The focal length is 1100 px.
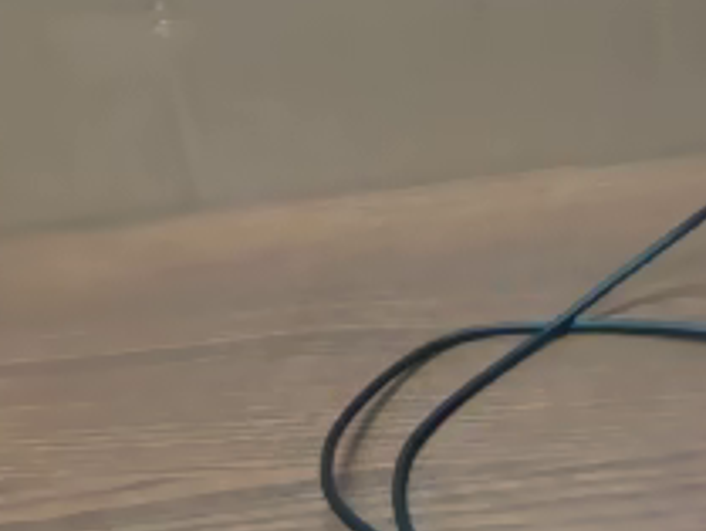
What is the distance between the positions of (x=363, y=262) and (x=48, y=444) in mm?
189

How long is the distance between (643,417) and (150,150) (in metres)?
0.341

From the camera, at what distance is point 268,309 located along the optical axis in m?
0.536

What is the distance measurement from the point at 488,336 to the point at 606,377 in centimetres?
5.9

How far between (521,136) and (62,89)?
266mm

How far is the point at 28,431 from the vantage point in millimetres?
470

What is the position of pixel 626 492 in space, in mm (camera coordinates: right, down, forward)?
(90, 76, 386)

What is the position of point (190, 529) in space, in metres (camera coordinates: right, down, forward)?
(-0.060, 0.096, 0.398)

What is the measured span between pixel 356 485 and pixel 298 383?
7.6 centimetres

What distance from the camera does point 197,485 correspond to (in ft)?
1.378

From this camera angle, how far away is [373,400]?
45.2 centimetres

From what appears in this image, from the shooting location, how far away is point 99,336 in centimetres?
53.7

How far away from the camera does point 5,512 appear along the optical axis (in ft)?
1.379

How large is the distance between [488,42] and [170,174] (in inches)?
7.81

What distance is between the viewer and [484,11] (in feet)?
1.950

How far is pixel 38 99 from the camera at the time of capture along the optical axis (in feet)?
2.083

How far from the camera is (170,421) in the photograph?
460 millimetres

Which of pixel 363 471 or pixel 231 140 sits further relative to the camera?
pixel 231 140

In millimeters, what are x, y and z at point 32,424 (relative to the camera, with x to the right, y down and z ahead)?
(-142, 70, 472)
